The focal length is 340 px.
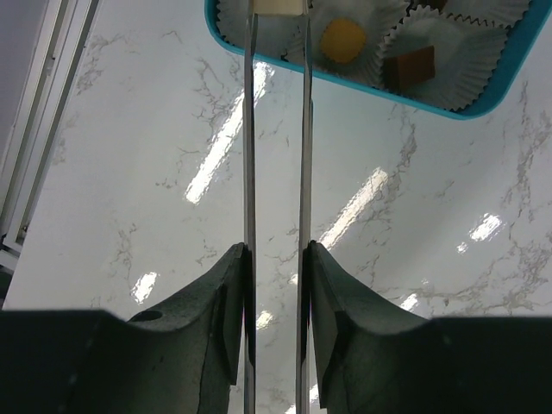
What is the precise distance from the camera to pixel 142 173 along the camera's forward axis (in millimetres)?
298

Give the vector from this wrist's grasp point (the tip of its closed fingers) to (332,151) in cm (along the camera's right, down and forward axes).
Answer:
(4.4, -6.5, 12.7)

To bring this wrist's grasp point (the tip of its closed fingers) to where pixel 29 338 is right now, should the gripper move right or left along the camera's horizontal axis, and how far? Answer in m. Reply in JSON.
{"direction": "left", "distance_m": 0.023}

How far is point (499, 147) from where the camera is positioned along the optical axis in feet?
0.87

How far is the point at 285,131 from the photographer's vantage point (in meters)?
0.27

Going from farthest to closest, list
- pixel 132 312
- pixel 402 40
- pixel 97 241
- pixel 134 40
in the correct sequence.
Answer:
pixel 132 312 → pixel 97 241 → pixel 134 40 → pixel 402 40

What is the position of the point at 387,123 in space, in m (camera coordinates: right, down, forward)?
(0.084, -0.066, 0.264)

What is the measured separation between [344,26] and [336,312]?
0.662 ft

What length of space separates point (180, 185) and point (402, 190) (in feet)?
0.63

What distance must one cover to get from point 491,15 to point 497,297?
249mm

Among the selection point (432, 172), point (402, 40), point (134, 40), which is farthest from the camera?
point (432, 172)

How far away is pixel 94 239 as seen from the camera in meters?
0.33

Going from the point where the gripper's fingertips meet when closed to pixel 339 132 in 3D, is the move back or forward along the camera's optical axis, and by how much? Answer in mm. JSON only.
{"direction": "forward", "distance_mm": 121}

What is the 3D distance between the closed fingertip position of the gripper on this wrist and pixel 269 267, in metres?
0.18

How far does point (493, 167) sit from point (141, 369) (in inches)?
11.89

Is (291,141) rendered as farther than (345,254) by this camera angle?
No

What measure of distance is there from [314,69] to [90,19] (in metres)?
0.18

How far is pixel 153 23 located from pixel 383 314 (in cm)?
26.3

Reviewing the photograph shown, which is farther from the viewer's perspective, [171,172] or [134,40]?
[171,172]

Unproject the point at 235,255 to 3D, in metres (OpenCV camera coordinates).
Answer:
(-0.017, 0.017, 0.124)

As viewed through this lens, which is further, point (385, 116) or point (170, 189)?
point (170, 189)

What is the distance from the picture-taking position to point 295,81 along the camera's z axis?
257mm

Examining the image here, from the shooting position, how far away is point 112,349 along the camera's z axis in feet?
0.12

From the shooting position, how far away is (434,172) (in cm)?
27.7

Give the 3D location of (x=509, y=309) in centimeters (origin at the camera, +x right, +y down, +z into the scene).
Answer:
(22.3, 9.9, 32.8)

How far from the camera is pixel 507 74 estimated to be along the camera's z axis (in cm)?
19.7

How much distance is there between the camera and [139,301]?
360mm
